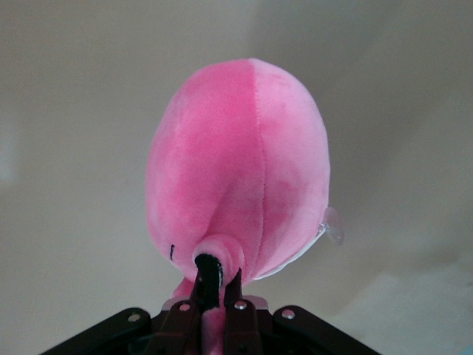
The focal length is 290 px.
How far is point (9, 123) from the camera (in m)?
0.491
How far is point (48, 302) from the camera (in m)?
0.733
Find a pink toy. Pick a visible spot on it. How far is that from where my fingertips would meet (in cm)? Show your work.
Where the fingertips would meet: at (219, 282), depth ≈ 16.4 cm
Pink toy: at (239, 173), depth ≈ 15.6 cm
Ahead = object depth - fingertip depth = 15.6 - 16.4 = -0.8 cm
Right of the fingertips ≈ 1.1 cm
Down from the fingertips ≈ -6.3 cm
Distance = sqrt(ahead^2 + right^2 + down^2) = sqrt((-0.8)^2 + 1.1^2 + (-6.3)^2) = 6.4 cm
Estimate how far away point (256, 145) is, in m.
0.156
